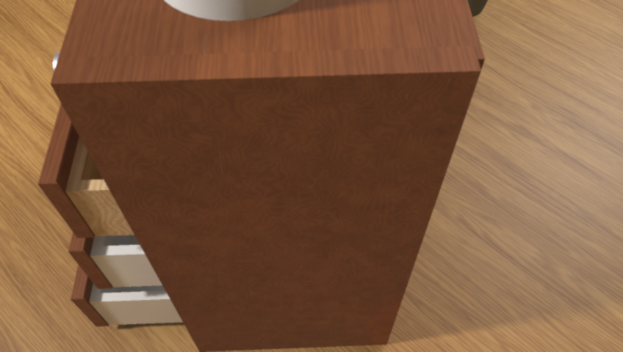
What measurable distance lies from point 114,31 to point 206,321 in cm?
29.2

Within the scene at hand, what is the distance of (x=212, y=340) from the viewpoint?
517 mm

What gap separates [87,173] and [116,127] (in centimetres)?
11.8

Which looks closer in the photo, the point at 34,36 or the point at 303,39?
the point at 303,39

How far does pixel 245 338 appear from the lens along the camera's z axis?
51.6 centimetres

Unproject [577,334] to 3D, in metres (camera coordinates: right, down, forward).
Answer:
(0.263, 0.157, 0.553)

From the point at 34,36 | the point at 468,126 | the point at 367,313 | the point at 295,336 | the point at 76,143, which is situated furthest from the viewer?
the point at 34,36

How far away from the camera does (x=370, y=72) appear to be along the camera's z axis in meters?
0.239

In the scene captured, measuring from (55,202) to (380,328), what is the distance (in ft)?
0.981

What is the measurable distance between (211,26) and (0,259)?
0.476 meters

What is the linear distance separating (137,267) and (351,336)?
20.9 centimetres

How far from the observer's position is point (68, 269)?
594 mm

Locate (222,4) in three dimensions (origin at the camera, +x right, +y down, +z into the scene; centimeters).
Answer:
(-4.0, -7.7, 25.1)

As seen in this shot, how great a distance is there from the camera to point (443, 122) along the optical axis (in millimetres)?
267

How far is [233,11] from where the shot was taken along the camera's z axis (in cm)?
25.4

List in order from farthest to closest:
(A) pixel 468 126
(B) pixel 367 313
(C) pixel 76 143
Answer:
(A) pixel 468 126 > (B) pixel 367 313 > (C) pixel 76 143

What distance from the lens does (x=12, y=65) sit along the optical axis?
0.766 meters

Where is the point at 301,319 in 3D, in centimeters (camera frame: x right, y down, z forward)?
(-0.9, 12.3, 48.0)

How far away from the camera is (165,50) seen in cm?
24.8

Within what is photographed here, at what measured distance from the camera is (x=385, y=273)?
40.9 centimetres

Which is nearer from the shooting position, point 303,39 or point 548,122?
point 303,39

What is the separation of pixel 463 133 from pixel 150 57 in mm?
521
